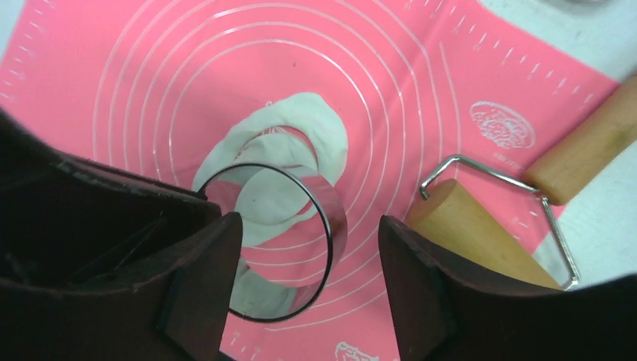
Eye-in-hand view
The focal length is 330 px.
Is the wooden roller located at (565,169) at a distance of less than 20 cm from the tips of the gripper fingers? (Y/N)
Y
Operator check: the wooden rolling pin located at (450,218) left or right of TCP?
right
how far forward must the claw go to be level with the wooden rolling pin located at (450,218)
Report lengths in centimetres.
around 1.9 cm
